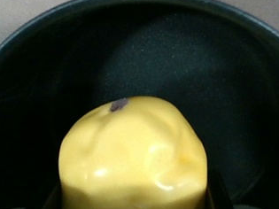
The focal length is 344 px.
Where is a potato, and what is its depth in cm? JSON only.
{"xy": [133, 187], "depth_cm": 12.8}
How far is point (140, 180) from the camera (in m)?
0.13
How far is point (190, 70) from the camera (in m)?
0.21
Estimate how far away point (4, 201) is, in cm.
17.8
